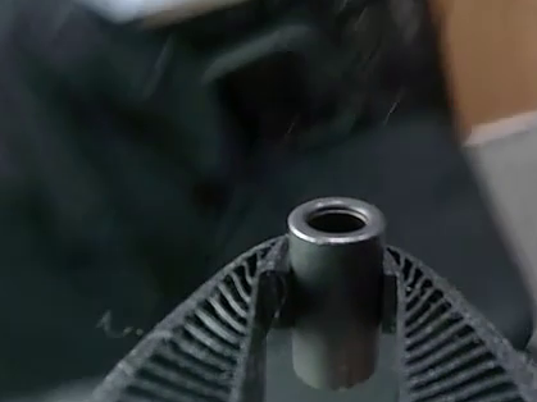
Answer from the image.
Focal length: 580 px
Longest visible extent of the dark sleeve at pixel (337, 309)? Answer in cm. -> Approximately 4.3 cm.
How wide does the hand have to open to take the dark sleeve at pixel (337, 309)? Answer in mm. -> My estimate is 18 mm.
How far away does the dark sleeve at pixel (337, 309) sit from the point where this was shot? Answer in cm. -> Depth: 12.3 cm.
